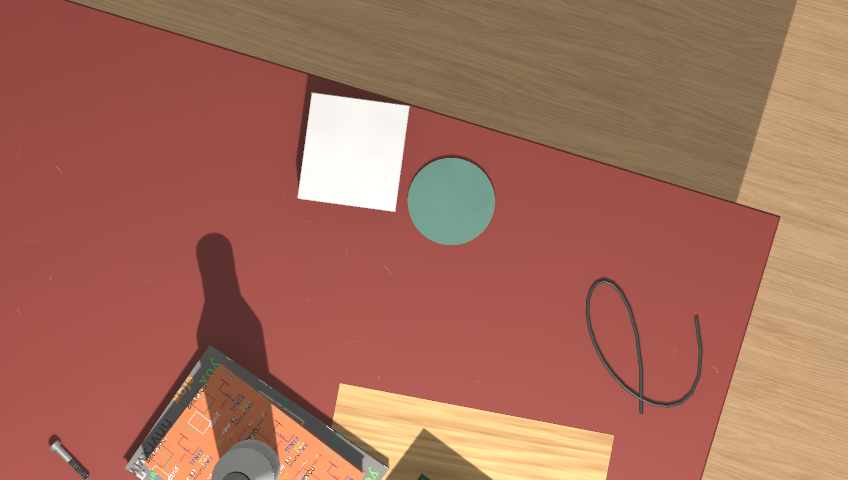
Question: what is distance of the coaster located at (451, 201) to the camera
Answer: Around 2.56 metres

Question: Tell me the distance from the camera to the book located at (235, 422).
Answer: Around 2.51 metres

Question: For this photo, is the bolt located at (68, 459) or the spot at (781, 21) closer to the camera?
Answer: The bolt located at (68, 459)

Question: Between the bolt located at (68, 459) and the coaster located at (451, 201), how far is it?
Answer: Around 0.48 metres

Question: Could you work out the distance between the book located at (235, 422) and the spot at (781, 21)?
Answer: Around 1.29 metres

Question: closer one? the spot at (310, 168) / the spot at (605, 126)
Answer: The spot at (310, 168)

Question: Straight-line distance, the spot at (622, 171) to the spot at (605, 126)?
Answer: Around 0.91 metres

